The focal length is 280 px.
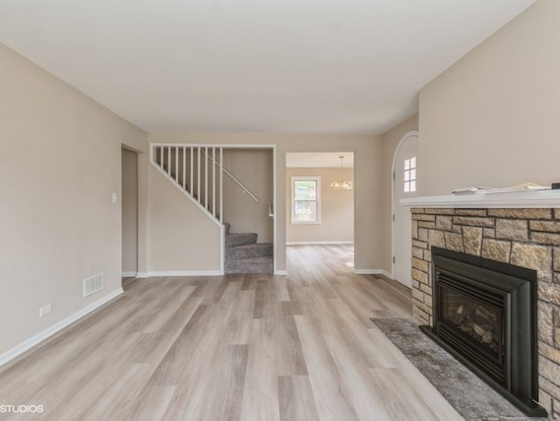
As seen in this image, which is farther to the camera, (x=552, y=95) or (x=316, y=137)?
(x=316, y=137)

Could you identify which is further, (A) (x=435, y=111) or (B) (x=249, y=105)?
(B) (x=249, y=105)

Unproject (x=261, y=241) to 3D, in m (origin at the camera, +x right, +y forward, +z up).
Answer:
(-0.41, 5.98, -0.65)

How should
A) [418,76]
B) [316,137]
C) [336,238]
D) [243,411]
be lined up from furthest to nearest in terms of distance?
[336,238]
[316,137]
[418,76]
[243,411]

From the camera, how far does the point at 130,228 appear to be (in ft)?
16.3

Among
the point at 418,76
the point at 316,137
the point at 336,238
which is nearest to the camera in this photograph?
the point at 418,76

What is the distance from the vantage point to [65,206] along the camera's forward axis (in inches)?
113

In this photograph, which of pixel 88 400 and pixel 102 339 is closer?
pixel 88 400

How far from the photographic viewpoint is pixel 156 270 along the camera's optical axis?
4902 millimetres

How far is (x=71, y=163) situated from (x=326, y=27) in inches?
112

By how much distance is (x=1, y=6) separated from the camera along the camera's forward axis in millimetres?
1761

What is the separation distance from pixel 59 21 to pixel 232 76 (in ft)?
4.44

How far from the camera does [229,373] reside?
6.81ft

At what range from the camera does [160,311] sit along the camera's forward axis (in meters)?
3.30

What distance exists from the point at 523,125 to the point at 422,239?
1.37 metres

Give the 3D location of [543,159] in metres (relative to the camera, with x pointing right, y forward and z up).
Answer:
(1.63, 1.78, 0.32)

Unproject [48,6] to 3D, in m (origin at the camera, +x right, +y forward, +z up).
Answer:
(-1.48, 1.77, 1.30)

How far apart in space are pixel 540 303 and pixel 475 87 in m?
1.66

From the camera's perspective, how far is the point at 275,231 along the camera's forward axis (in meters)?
5.07

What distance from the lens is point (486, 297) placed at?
6.75 ft

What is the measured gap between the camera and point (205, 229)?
16.2 feet

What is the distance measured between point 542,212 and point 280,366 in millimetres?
1977

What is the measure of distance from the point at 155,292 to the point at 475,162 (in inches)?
162
